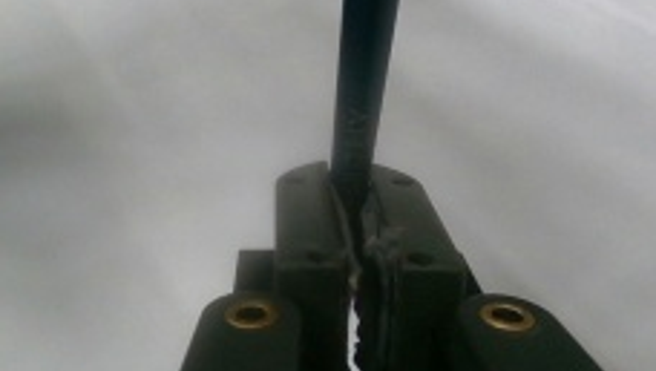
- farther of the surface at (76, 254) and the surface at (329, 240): the surface at (76, 254)
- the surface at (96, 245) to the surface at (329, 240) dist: 17.3 centimetres
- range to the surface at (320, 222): 9.3 centimetres
